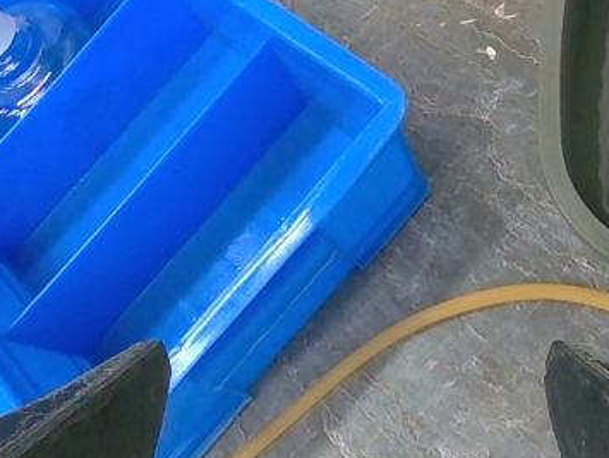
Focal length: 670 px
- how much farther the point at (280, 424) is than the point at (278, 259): 2.4 inches
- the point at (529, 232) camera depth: 12.0 inches
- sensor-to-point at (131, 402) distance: 5.1 inches
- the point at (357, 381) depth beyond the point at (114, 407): 7.4 inches
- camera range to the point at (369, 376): 12.1 inches
